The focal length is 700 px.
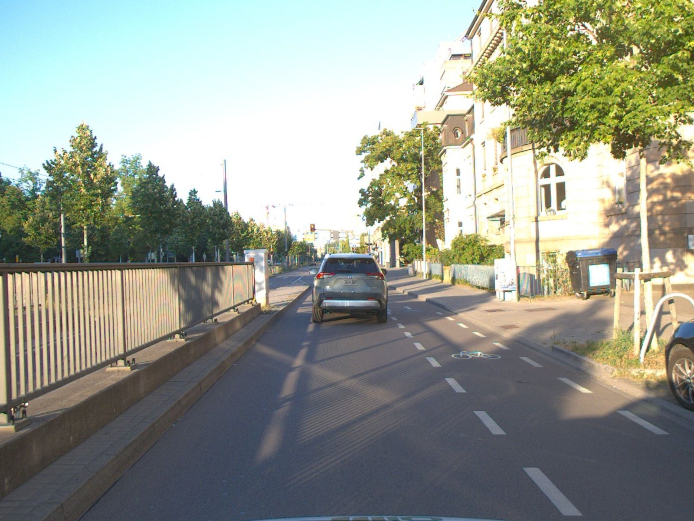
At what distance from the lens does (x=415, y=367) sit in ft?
33.9

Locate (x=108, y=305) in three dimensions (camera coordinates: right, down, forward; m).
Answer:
(-2.21, 0.40, 6.52)

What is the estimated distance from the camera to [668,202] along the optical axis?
21288mm

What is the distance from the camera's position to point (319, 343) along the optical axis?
1324 centimetres

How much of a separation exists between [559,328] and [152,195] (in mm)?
25393

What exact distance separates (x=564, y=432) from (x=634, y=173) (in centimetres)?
1824

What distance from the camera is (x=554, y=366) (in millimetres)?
10373

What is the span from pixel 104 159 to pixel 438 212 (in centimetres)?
4171

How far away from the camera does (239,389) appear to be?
8516 millimetres

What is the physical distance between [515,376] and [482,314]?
32.9ft

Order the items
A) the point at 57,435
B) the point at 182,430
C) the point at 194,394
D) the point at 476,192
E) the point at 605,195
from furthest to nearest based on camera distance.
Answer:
the point at 476,192 > the point at 605,195 > the point at 194,394 > the point at 182,430 > the point at 57,435

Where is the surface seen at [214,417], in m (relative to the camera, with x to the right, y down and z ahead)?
(-1.33, 1.49, 7.04)

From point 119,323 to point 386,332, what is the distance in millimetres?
9188

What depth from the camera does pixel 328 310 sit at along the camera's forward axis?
1612 cm

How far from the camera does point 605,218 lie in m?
25.3

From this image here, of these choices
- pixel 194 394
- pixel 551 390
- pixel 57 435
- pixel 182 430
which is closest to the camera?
pixel 57 435

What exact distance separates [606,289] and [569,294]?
1659 millimetres

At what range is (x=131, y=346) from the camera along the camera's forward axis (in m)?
7.19

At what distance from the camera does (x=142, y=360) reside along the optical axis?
7.86 meters

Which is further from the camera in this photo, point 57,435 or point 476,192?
point 476,192

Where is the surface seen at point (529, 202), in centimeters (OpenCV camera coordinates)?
(728, -220, 2784)

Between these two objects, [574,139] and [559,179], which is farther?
[559,179]
